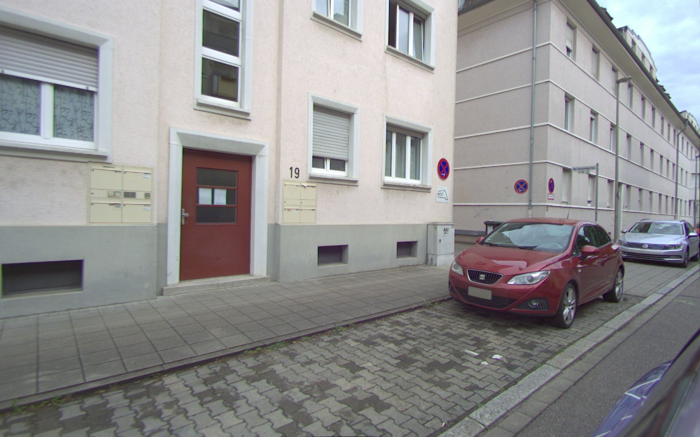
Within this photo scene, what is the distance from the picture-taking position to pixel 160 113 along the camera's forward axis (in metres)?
5.53

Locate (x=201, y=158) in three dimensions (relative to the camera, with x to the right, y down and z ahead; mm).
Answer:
(-2429, -908, 6101)

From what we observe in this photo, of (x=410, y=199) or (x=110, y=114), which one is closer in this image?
(x=110, y=114)

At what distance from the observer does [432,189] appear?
384 inches

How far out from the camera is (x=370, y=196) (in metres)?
8.24

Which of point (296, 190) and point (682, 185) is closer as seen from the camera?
point (296, 190)

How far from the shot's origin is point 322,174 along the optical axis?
725 centimetres

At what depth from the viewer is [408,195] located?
29.8 feet

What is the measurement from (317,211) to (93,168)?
376 cm

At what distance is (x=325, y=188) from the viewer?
24.3 feet

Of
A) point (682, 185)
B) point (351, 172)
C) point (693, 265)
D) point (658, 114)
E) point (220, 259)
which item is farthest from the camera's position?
point (682, 185)

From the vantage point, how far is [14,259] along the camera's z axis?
4.34 metres

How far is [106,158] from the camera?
4.97 metres

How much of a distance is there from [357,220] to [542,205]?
31.5ft

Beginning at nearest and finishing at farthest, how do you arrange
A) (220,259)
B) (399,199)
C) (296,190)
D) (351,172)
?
(220,259)
(296,190)
(351,172)
(399,199)

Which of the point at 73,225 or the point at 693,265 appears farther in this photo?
the point at 693,265

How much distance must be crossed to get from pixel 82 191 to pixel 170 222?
3.89 feet

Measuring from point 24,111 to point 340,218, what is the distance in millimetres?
5199

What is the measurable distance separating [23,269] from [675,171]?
43.6 meters

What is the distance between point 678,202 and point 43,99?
4511 centimetres

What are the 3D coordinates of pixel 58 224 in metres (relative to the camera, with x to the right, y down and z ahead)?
(-3.64, 0.13, 4.60)

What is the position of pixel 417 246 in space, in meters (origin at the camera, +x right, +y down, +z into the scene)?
(1.88, 0.80, 9.33)

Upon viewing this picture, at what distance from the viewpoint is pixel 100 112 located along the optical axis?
491cm
